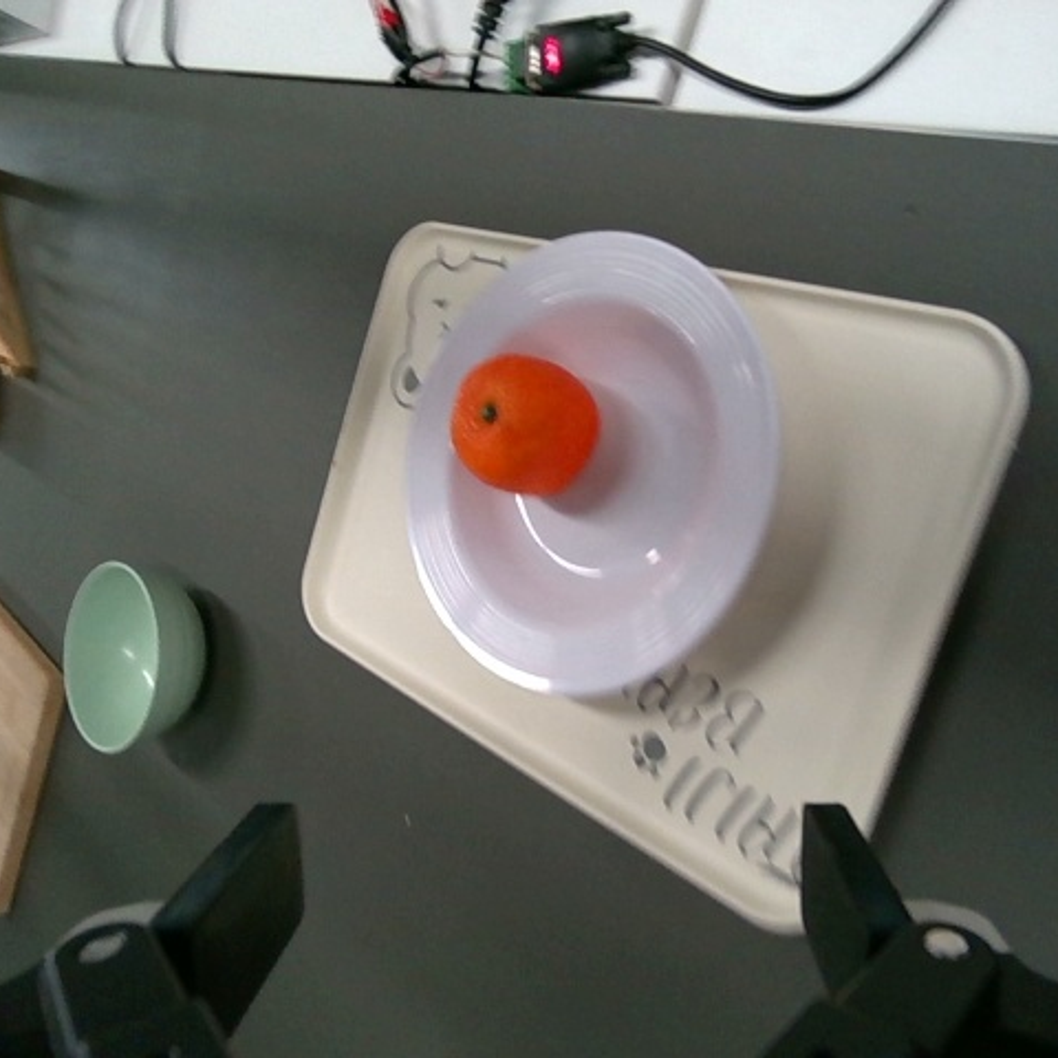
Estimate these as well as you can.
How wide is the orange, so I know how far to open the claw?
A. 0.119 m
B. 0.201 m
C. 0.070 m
C
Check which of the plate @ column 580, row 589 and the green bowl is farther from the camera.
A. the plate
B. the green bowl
B
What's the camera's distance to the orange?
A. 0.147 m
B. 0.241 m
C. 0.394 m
C
